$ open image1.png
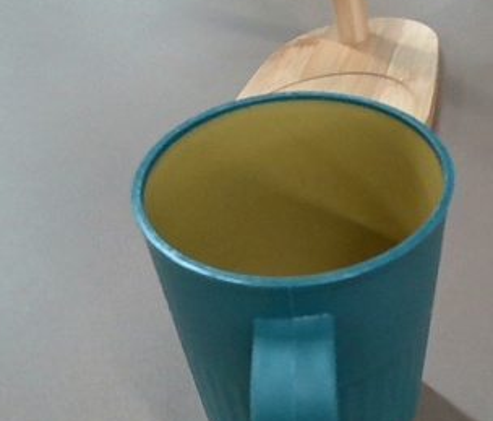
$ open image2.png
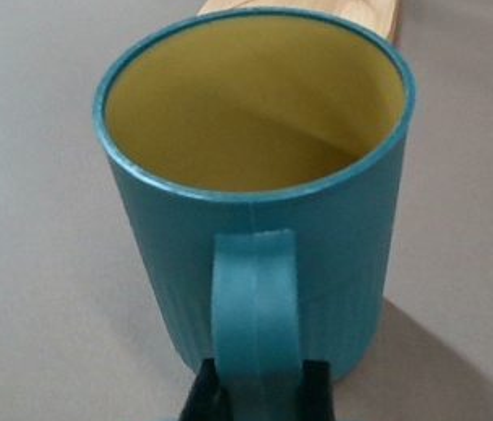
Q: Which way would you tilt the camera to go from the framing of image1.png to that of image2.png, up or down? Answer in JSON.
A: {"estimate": "down"}
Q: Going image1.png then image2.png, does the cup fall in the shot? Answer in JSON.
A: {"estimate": "no"}
